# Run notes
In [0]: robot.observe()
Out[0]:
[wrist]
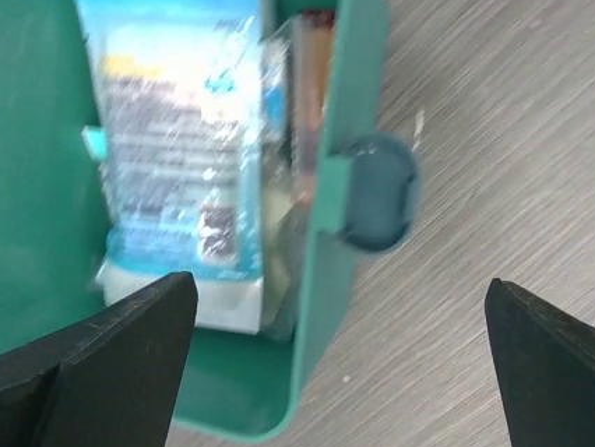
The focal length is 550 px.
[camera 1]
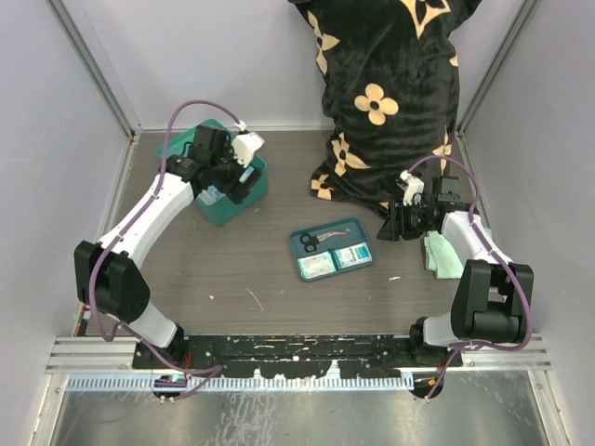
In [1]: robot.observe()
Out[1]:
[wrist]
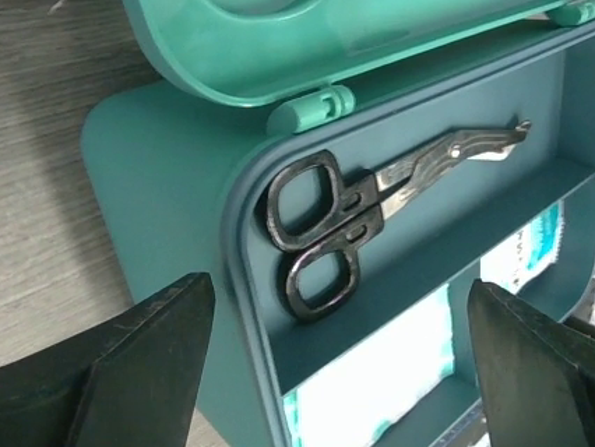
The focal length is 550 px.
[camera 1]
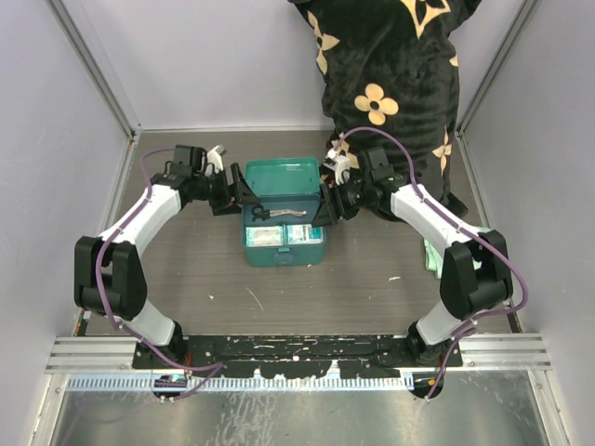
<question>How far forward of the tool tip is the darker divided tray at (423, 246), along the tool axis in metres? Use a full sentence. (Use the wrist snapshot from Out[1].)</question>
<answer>Moving straight along its axis, the tool tip reaches the level of the darker divided tray at (423, 246) after 0.055 meters.</answer>
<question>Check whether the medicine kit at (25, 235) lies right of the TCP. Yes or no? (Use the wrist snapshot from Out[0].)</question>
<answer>No</answer>
